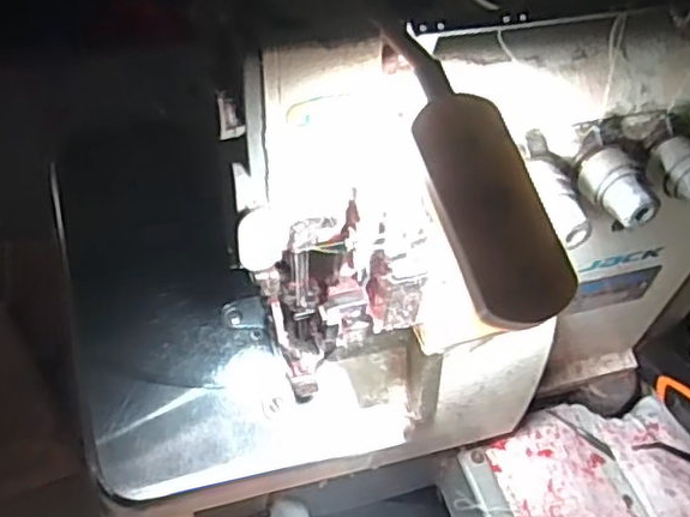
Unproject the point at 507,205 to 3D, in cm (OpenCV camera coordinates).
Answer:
(5.0, -1.6, 24.1)

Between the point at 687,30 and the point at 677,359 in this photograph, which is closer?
the point at 687,30

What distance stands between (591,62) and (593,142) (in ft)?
0.10

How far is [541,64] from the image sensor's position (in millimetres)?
299

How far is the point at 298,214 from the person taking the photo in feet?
0.99

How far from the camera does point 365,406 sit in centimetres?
37.5

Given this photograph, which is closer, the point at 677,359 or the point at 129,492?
the point at 129,492

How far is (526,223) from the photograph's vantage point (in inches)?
9.50

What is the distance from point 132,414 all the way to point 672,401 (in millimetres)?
298

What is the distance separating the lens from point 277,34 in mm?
260

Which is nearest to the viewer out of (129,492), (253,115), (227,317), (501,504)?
(253,115)

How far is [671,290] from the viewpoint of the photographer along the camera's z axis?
0.42 metres

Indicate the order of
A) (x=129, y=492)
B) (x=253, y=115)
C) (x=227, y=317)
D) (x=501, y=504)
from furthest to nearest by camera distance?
(x=501, y=504) > (x=227, y=317) > (x=129, y=492) > (x=253, y=115)

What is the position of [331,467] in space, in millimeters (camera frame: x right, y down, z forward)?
(-7, 105, 380)

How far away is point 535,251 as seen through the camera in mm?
240

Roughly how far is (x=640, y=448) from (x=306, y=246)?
254 millimetres

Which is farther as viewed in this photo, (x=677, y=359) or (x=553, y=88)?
(x=677, y=359)

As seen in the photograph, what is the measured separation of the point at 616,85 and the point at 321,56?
4.90 inches

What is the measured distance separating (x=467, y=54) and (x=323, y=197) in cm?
7.6

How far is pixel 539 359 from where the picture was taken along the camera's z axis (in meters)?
0.38

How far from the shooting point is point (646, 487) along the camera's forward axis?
426 millimetres

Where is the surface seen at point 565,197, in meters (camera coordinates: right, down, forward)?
(0.083, -0.023, 0.295)

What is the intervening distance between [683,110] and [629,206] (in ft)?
0.20
